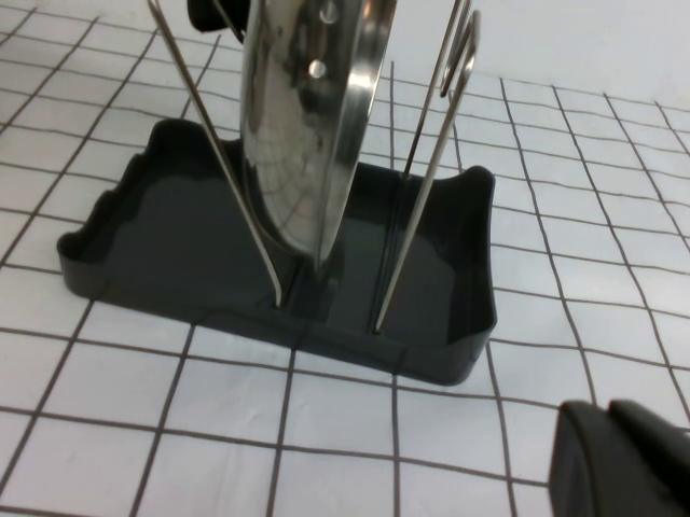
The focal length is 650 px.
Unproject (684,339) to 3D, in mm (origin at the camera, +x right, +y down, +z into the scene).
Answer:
(194, 38, 375)

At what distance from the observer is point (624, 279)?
15.92 inches

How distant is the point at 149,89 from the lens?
465mm

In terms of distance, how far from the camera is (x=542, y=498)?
11.20 inches

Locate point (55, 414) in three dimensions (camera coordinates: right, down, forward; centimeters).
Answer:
(-11.7, 5.8, 26.8)

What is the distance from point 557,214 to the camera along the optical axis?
0.440m

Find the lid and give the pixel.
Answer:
[312, 139]

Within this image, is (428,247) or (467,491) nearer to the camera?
(467,491)

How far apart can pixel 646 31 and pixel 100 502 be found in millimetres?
510

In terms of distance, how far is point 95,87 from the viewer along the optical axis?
453 millimetres

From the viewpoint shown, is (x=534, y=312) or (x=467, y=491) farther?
(x=534, y=312)

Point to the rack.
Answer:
(141, 247)

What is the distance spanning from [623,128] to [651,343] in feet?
0.814

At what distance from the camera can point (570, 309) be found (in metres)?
0.374

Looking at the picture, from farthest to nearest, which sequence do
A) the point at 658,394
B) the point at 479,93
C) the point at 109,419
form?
the point at 479,93
the point at 658,394
the point at 109,419

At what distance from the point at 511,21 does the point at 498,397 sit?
13.18 inches

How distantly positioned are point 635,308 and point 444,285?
0.384ft

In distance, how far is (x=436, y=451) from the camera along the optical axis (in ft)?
0.950

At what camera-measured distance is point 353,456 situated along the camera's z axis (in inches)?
11.03
